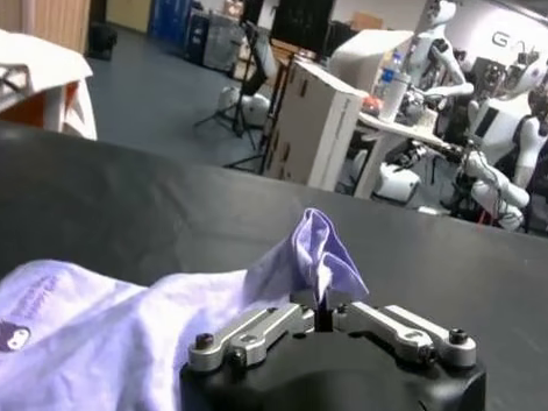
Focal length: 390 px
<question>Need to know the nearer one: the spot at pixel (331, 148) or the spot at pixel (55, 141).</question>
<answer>spot at pixel (55, 141)</answer>
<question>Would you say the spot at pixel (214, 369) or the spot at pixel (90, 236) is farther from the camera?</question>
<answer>spot at pixel (90, 236)</answer>
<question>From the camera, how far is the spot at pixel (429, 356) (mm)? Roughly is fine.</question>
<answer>153</answer>
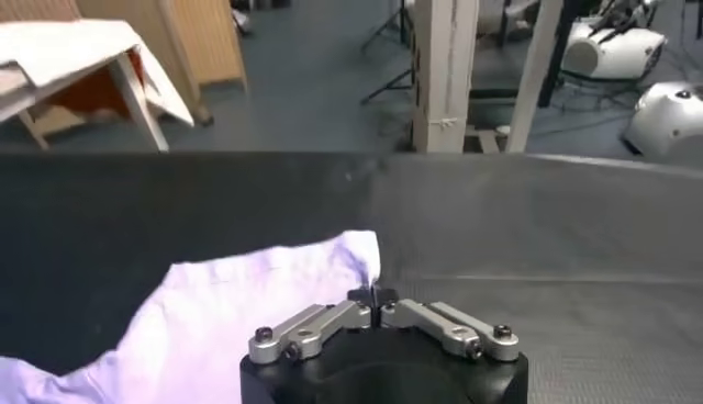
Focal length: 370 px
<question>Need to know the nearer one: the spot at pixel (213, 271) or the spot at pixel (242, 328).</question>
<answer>spot at pixel (242, 328)</answer>
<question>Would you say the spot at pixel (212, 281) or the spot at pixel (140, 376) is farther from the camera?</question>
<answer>spot at pixel (212, 281)</answer>
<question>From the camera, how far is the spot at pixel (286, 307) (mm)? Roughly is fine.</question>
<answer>306</answer>
